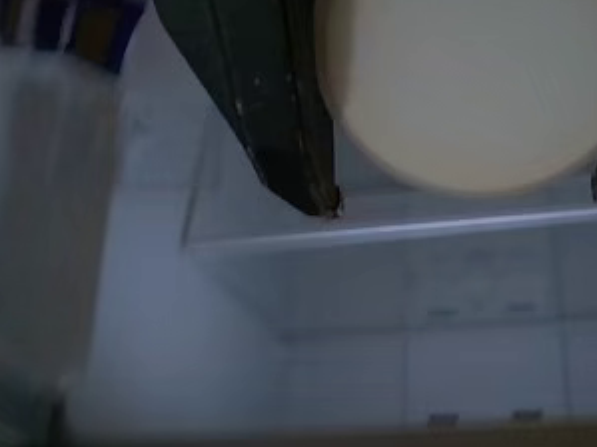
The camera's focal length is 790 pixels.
How far away from the viewer does the white-capped bottle located at (486, 6) sit?
(A) 0.036 m
(B) 0.078 m
B
How far does point (554, 150) lie from the point of view of this shot?
(A) 0.084 m
(B) 0.039 m
(C) 0.008 m
(D) 0.018 m
A
Length of the straight line joining point (338, 20) and the white-capped bottle located at (486, 6)?
0.015 m
What's the z-distance of point (470, 124) from the camera?
(A) 0.039 m
(B) 0.084 m
B
how far away is point (456, 110) from the camera in this shot
(A) 0.084 m
(B) 0.331 m
(C) 0.659 m
(D) 0.167 m
A
